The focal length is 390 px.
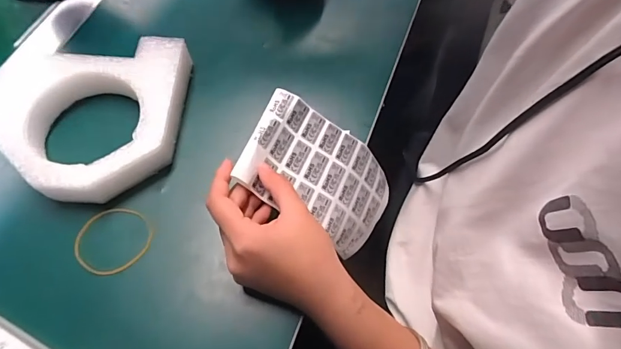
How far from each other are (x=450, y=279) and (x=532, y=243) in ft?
0.257

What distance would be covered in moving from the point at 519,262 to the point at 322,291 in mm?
136

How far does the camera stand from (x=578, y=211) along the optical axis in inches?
8.69

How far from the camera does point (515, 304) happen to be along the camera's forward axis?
0.851 ft

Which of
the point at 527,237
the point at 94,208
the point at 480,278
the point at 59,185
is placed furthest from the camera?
the point at 94,208

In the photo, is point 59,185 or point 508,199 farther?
point 59,185

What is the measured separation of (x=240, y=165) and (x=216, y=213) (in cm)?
4.8

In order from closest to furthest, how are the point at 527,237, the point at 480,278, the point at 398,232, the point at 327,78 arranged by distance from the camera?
the point at 527,237
the point at 480,278
the point at 398,232
the point at 327,78

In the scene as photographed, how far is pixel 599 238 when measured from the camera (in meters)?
0.213

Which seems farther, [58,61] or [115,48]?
[115,48]

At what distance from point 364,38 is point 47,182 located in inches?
13.86

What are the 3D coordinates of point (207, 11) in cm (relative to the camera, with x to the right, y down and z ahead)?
(-13.1, -20.8, 50.2)

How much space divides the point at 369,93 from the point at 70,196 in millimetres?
337

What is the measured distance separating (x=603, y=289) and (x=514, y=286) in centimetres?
5.4

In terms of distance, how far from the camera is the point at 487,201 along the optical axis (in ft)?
0.932

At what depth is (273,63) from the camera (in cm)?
46.1

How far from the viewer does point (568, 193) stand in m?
0.231

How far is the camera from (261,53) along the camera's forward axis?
1.486ft

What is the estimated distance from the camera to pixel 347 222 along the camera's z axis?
360 millimetres

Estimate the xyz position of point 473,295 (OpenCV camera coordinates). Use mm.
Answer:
(121, 90, 292)

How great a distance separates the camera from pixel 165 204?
363 mm

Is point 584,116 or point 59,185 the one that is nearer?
point 584,116

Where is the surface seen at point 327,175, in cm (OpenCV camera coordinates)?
(1.5, 0.1, 35.8)
